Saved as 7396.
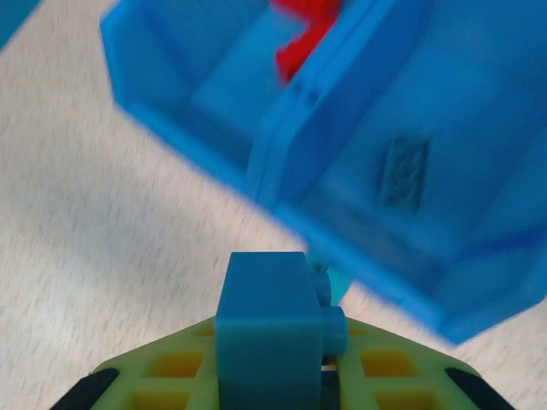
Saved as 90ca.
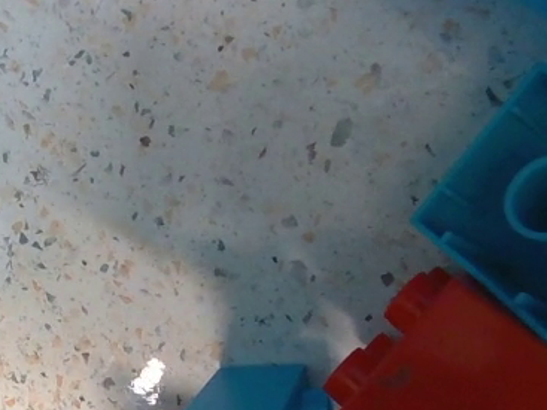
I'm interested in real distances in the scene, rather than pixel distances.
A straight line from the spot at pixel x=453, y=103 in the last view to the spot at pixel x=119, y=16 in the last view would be 7cm long.
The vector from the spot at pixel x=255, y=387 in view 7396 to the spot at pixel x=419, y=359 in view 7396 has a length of 3cm.
